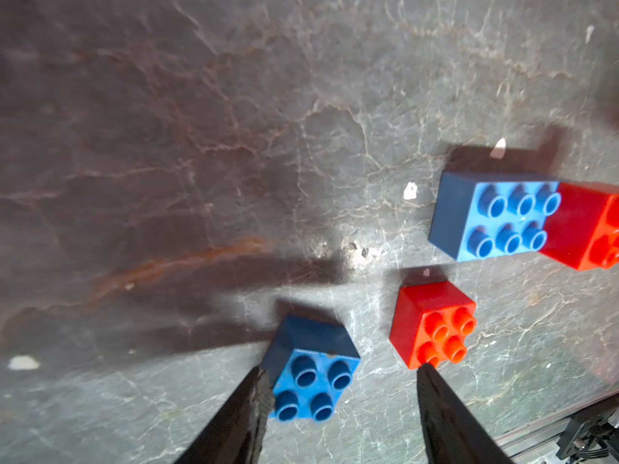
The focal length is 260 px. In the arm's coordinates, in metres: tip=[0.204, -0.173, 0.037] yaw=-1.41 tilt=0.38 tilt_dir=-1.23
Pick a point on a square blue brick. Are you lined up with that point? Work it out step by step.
Square blue brick: pixel (311, 386)
Spot straight below the gripper: (335, 360)
Error right in the image: about -0.011 m
Error up in the image: about -0.004 m
Image right, in the arm's axes = (cos(yaw), sin(yaw)) = (cos(-1.41), sin(-1.41)) = (0.160, -0.987)
Image up, in the arm's axes = (-sin(yaw), cos(yaw)) = (0.987, 0.160)
Move = error right * image right + error up * image up = -0.011 * (0.160, -0.987) + (-0.004) * (0.987, 0.160) = (-0.006, 0.010) m
New position = tip + move = (0.204, -0.173) + (-0.006, 0.010) = (0.198, -0.163) m
Length of the move = sqrt((-0.006)^2 + 0.010^2) = 0.012 m
Lined up (within 0.02 m)? 0.012 < 0.02, so yes
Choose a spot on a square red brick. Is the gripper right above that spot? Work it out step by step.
Square red brick: pixel (604, 224)
Spot straight below the gripper: (335, 360)
Error right in the image: about 0.107 m
Error up in the image: about 0.044 m
Image right, in the arm's axes = (cos(yaw), sin(yaw)) = (cos(-1.41), sin(-1.41)) = (0.160, -0.987)
Image up, in the arm's axes = (-sin(yaw), cos(yaw)) = (0.987, 0.160)
Move = error right * image right + error up * image up = 0.107 * (0.160, -0.987) + 0.044 * (0.987, 0.160) = (0.061, -0.099) m
New position = tip + move = (0.204, -0.173) + (0.061, -0.099) = (0.265, -0.272) m
Length of the move = sqrt(0.061^2 + (-0.099)^2) = 0.116 m
Lined up (within 0.02 m)? 0.116 >= 0.02, so no
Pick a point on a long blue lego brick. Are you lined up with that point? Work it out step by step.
Long blue lego brick: pixel (491, 219)
Spot straight below the gripper: (335, 360)
Error right in the image: about 0.068 m
Error up in the image: about 0.046 m
Image right, in the arm's axes = (cos(yaw), sin(yaw)) = (cos(-1.41), sin(-1.41)) = (0.160, -0.987)
Image up, in the arm's axes = (-sin(yaw), cos(yaw)) = (0.987, 0.160)
Move = error right * image right + error up * image up = 0.068 * (0.160, -0.987) + 0.046 * (0.987, 0.160) = (0.056, -0.060) m
New position = tip + move = (0.204, -0.173) + (0.056, -0.060) = (0.260, -0.233) m
Length of the move = sqrt(0.056^2 + (-0.060)^2) = 0.082 m
Lined up (within 0.02 m)? 0.082 >= 0.02, so no
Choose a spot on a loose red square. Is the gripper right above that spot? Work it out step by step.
Loose red square: pixel (433, 326)
Spot straight below the gripper: (335, 360)
Error right in the image: about 0.045 m
Error up in the image: about 0.003 m
Image right, in the arm's axes = (cos(yaw), sin(yaw)) = (cos(-1.41), sin(-1.41)) = (0.160, -0.987)
Image up, in the arm's axes = (-sin(yaw), cos(yaw)) = (0.987, 0.160)
Move = error right * image right + error up * image up = 0.045 * (0.160, -0.987) + 0.003 * (0.987, 0.160) = (0.010, -0.044) m
New position = tip + move = (0.204, -0.173) + (0.010, -0.044) = (0.214, -0.217) m
Length of the move = sqrt(0.010^2 + (-0.044)^2) = 0.045 m
Lined up (within 0.02 m)? 0.045 >= 0.02, so no
